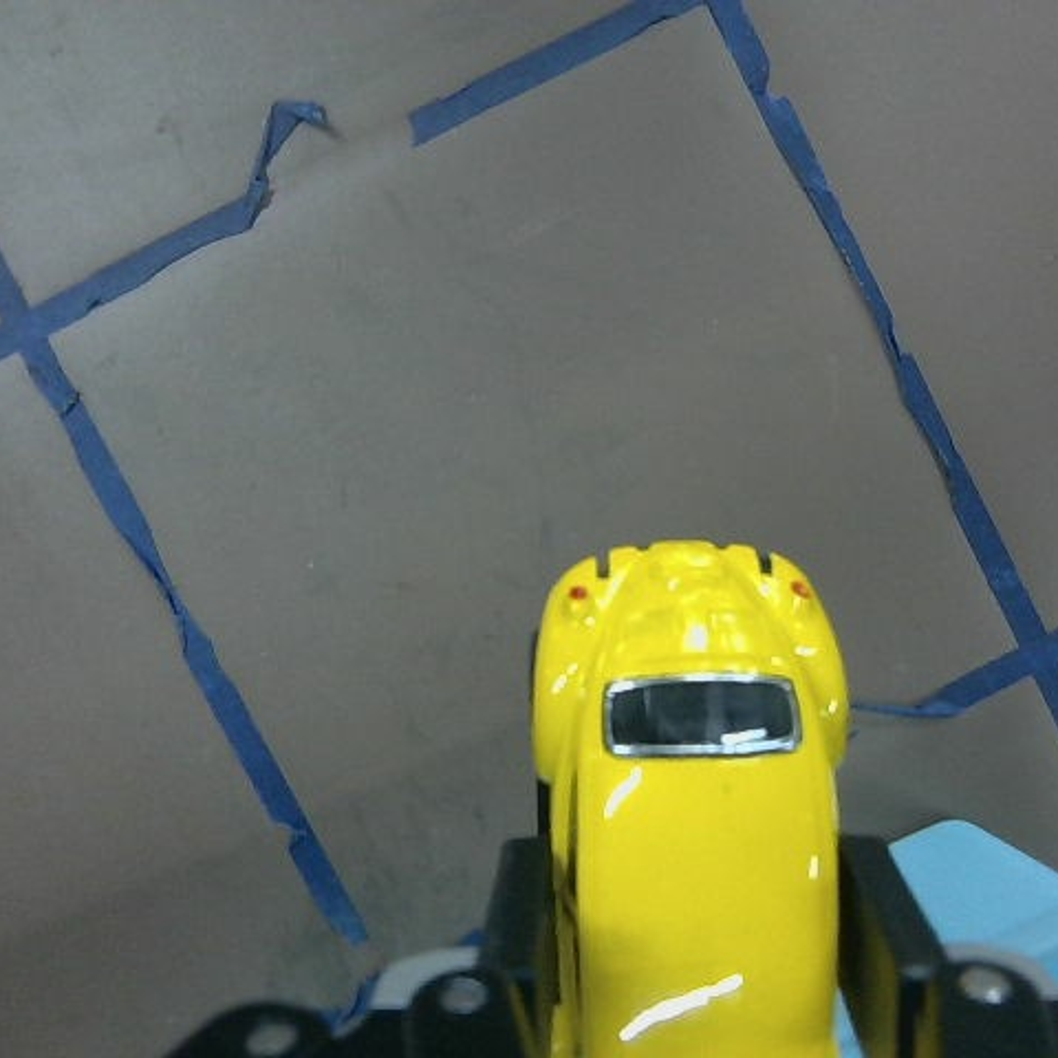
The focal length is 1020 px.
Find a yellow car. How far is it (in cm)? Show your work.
Pixel: (688, 662)
Opposite edges: (549, 800), (834, 800)
Apparent span = 834 − 549 = 285 px
Actual span ≈ 4.2 cm
Distance from the camera = focal length × actual span / apparent span = 1020 × 4.2 / 285 = 15.0 cm
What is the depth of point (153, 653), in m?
0.32
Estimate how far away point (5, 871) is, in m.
0.32
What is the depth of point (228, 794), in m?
0.32
